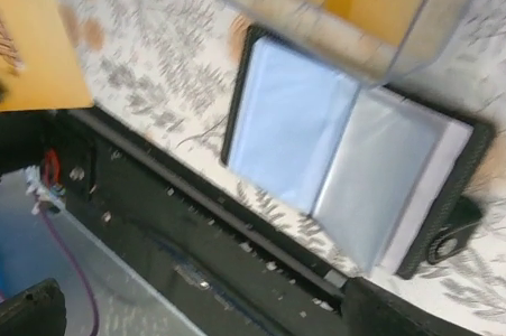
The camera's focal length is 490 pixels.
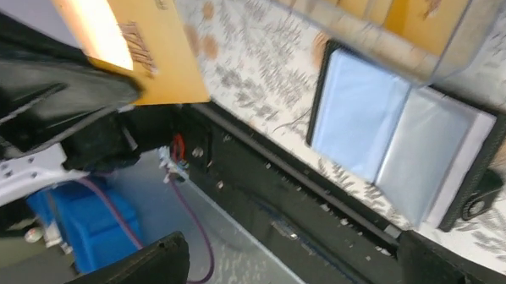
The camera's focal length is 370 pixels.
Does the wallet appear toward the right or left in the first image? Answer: right
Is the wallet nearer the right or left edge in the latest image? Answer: right
